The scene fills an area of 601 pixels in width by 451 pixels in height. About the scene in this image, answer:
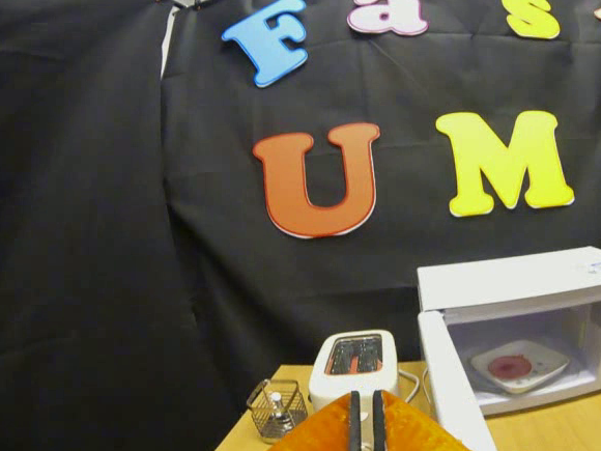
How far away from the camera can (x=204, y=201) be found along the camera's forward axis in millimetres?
791

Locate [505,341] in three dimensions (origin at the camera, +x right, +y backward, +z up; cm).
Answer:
(37.4, -49.4, -24.6)

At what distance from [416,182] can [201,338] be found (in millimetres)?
663

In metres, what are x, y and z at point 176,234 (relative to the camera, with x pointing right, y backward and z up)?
(-0.310, -0.785, -0.020)

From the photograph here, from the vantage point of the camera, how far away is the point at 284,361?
30.31 inches

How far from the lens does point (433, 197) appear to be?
69.1cm

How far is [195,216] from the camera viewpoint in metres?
0.789

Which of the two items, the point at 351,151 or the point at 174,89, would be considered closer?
the point at 351,151

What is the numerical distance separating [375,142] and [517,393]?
645mm

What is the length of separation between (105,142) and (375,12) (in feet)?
2.535

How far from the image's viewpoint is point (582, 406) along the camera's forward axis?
11.38 inches

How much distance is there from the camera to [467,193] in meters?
0.673

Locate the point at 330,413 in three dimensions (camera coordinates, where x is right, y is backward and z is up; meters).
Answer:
(0.008, -0.111, -0.083)

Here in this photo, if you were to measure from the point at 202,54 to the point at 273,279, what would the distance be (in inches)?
29.53

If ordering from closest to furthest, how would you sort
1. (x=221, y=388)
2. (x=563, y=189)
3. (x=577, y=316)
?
1. (x=577, y=316)
2. (x=563, y=189)
3. (x=221, y=388)

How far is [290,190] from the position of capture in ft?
2.485

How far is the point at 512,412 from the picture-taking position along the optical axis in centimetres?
35.5

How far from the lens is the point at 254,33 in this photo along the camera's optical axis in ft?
2.612

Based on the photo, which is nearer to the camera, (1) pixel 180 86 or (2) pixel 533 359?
(2) pixel 533 359

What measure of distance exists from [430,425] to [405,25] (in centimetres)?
95.0

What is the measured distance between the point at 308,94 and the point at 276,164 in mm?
213

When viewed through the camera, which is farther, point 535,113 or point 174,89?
point 174,89

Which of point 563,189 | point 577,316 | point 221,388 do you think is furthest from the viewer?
point 221,388
